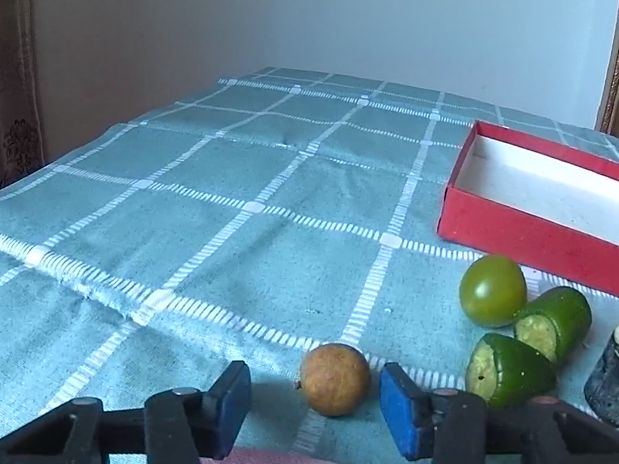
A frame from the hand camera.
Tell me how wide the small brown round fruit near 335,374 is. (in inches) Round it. 1
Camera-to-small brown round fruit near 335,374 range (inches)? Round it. 6
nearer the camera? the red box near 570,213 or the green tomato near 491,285 green tomato
